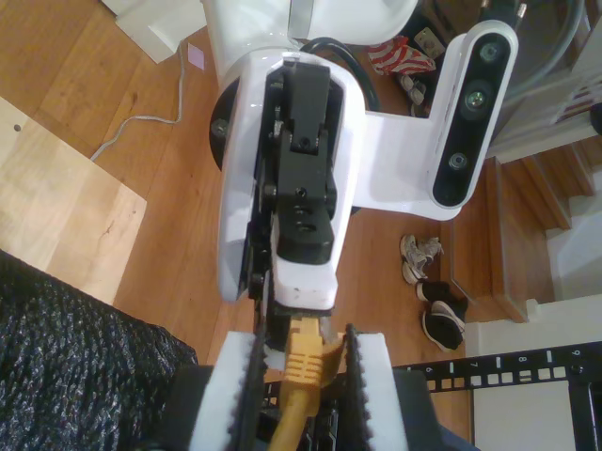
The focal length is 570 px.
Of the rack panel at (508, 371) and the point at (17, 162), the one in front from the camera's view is the rack panel at (508, 371).
